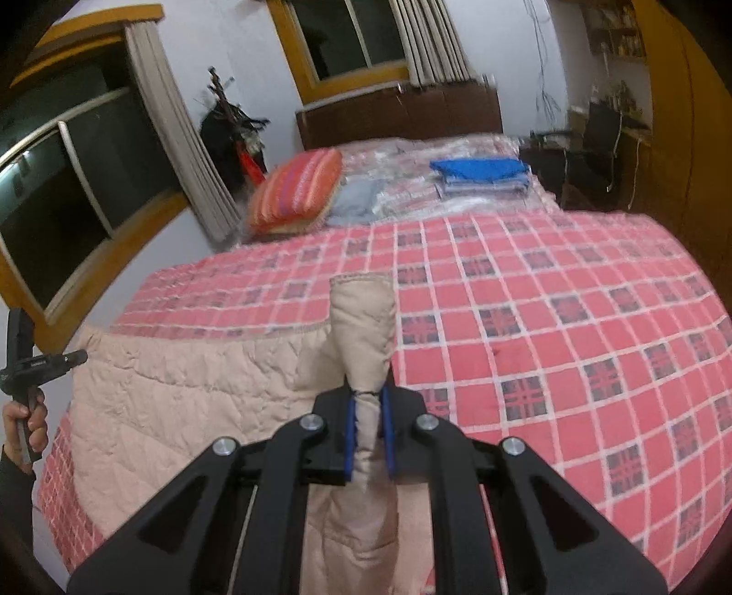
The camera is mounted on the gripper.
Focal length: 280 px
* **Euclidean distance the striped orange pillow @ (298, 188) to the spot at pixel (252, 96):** 1.9 meters
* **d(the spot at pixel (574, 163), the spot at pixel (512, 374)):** 1.7 meters
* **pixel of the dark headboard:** (403, 115)
